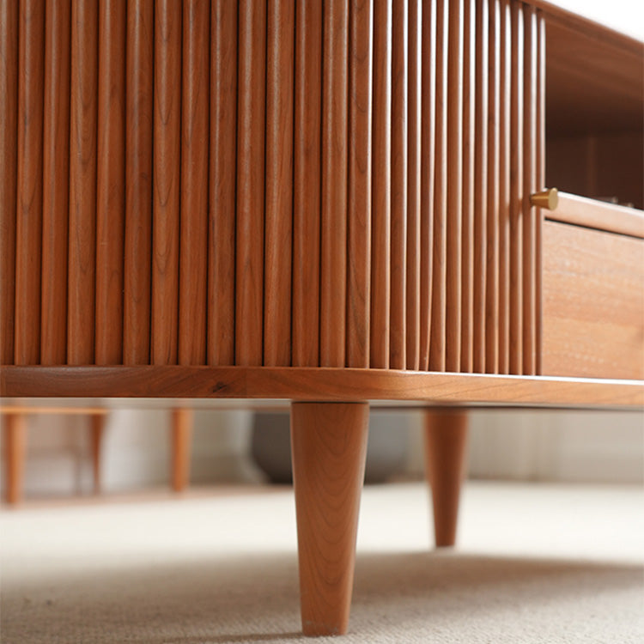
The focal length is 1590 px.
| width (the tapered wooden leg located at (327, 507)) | 5 cm |
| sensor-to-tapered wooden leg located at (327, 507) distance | 115 cm |
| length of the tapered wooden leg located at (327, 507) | 17 cm |
